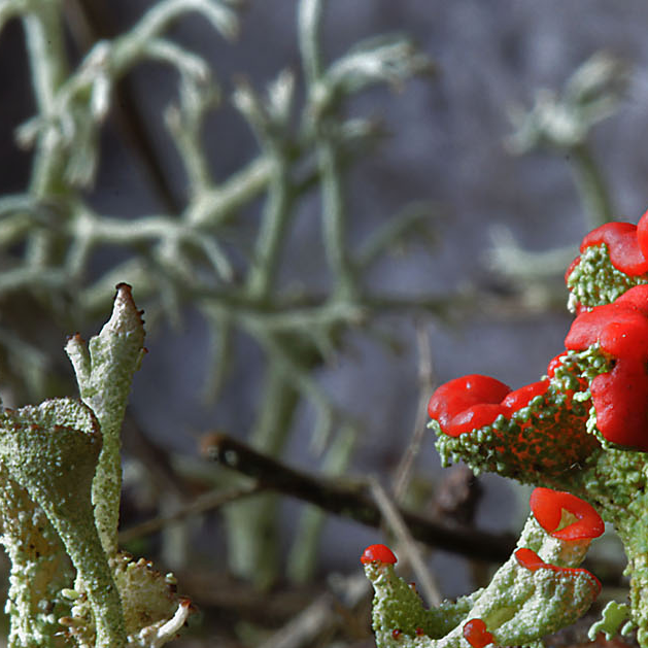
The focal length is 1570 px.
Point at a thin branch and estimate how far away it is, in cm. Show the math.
Location: (368, 506)
Edge pixels: (200, 447), (623, 585)
Apparent size = √((623 - 200)² + (585 - 447)²) = 445 px
Actual size ≈ 1.9 cm
Depth = focal length · actual size / apparent size = 1570 · 1.9 / 445 = 6.7 cm
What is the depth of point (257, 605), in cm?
9.1
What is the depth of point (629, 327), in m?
0.041
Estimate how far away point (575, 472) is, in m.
0.045
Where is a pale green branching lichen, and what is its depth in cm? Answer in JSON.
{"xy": [66, 502], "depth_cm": 4.3}
